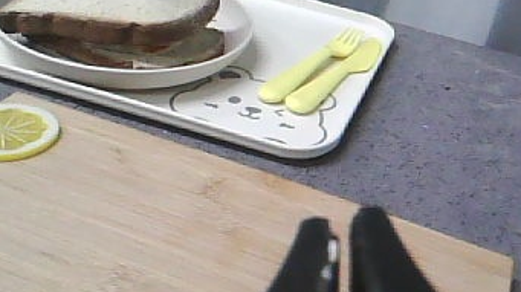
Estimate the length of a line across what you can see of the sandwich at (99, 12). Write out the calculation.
Actual size ≈ 14.8 cm
Opposite edges: (2, 4), (208, 22)
Size in pixels = √((208 − 2)² + (22 − 4)²) = 207 px
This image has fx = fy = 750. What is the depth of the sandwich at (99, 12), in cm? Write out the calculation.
Distance from the camera = focal length × actual size / size in pixels = 750 × 14.8 / 207 = 53.6 cm
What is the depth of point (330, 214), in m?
0.423
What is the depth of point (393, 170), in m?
0.506
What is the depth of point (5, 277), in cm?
34.3
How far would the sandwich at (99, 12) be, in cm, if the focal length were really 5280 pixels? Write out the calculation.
Distance from the camera = focal length × actual size / size in pixels = 5280 × 14.8 / 207 = 377.5 cm
